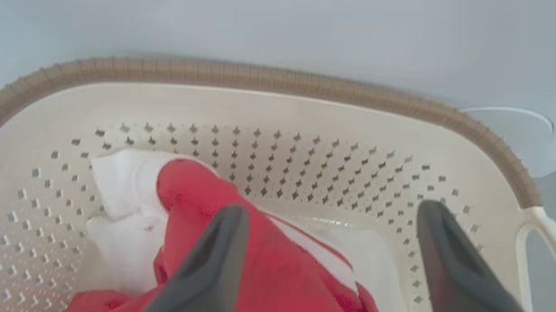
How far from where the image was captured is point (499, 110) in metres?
0.289

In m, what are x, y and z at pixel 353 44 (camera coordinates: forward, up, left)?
(0.235, 0.059, -0.041)

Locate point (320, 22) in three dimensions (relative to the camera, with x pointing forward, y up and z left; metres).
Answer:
(0.221, 0.066, -0.022)

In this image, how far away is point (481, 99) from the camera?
0.915 feet

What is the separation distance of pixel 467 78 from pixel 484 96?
0.087ft

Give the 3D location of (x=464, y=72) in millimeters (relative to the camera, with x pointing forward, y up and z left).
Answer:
(252, 49, -110)

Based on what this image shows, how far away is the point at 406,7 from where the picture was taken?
207mm

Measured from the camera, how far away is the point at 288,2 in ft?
0.689

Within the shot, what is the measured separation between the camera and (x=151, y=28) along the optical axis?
23.4 centimetres

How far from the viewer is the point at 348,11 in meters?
0.213

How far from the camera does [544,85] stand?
25.8 centimetres

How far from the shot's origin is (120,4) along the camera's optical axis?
21.8 cm

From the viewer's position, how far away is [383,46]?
0.235m
